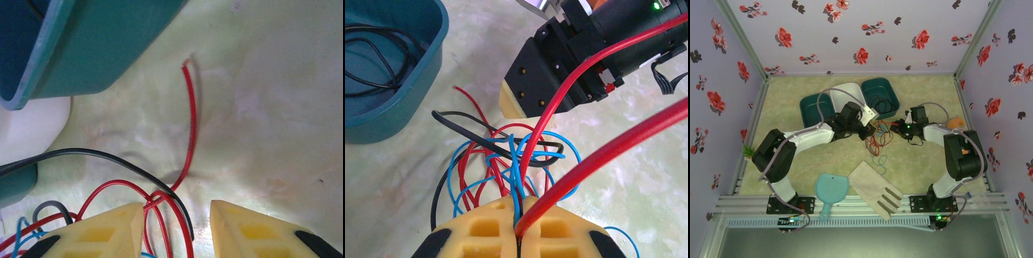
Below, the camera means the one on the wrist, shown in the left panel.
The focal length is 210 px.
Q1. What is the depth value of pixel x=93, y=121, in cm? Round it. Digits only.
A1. 19

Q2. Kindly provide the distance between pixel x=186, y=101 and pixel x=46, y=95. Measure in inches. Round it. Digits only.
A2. 3

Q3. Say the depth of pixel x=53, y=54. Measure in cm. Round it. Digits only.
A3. 8

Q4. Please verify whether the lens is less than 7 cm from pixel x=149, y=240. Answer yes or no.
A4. No.

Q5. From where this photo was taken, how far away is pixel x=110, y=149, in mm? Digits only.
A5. 174

